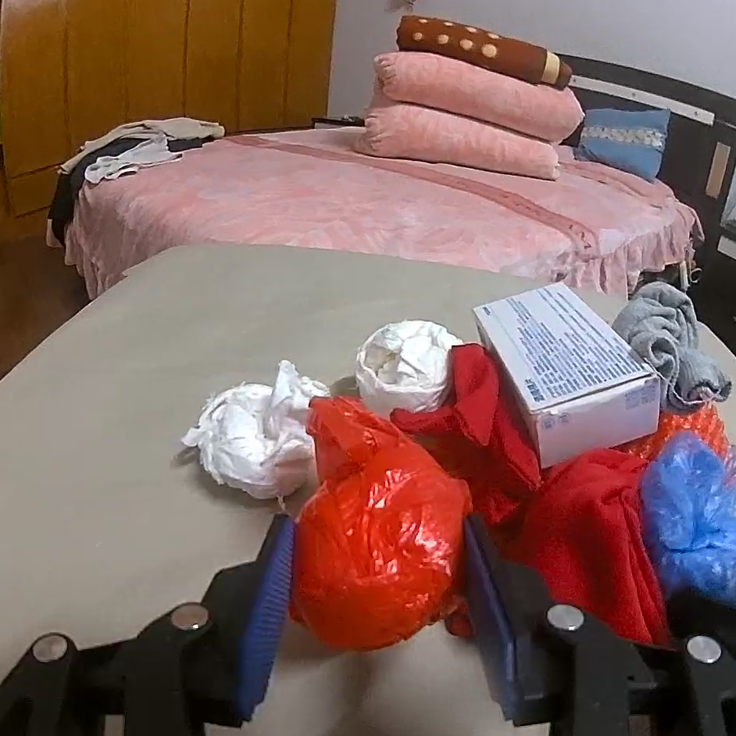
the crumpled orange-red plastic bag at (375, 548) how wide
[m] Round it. Somewhere near 0.04 metres.
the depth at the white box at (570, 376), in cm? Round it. It's about 18 centimetres away.
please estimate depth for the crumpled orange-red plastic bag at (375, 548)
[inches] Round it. I'd say 4 inches.
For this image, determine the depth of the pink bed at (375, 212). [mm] About 745 millimetres from the camera.
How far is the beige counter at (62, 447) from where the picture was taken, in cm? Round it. Estimated at 21 centimetres.
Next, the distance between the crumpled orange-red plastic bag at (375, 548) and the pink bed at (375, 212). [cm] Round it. Looks like 73 centimetres.
